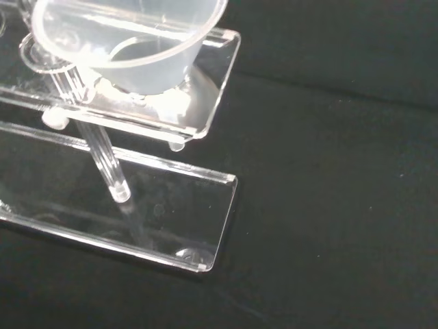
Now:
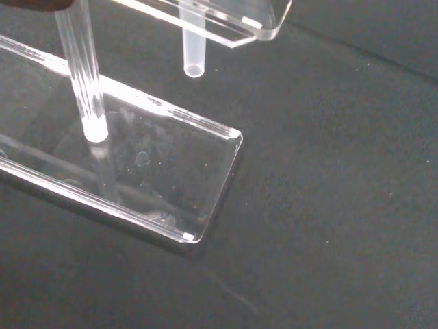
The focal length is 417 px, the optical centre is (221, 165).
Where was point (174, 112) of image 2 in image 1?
[179, 168]
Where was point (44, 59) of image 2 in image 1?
[75, 143]
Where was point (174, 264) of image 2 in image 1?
[194, 291]
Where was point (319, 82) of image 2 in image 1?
[299, 122]
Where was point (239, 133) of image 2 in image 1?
[234, 177]
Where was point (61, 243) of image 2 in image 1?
[105, 285]
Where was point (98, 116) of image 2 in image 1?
[121, 183]
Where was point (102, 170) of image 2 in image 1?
[129, 223]
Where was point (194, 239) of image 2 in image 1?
[207, 268]
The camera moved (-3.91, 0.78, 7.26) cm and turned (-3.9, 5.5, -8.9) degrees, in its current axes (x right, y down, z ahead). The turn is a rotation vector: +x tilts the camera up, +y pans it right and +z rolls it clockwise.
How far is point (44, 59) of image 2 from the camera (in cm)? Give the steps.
Same point in image 1: (75, 143)
Lens distortion: small
Without the rotation = (75, 143) rotated by (3.9, -5.5, 8.9) degrees = (35, 86)
Shift in y = 86 - 59 = 27 px
Pixels from centre = 86 - 165 = -79 px
Depth = (focal length * move down - pixels from centre * move ahead) / shift = (417 * 0.78 - (-79) * 7.26) / 27 = (325.26 - (-573.54)) / 27 = 898.8 / 27 = 33.3 cm
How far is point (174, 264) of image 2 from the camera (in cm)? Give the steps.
Same point in image 1: (194, 291)
Lens distortion: small
Without the rotation = (194, 291) rotated by (3.9, -5.5, 8.9) degrees = (137, 253)
Shift in x = 137 - 174 = -37 px
Pixels from centre = 137 - 221 = -84 px
Depth = (focal length * move right - pixels from centre * move ahead) / shift = (417 * (-3.91) - (-84) * 7.26) / (-37) = (-1630.47 - (-609.84)) / (-37) = -1020.63 / (-37) = 27.6 cm
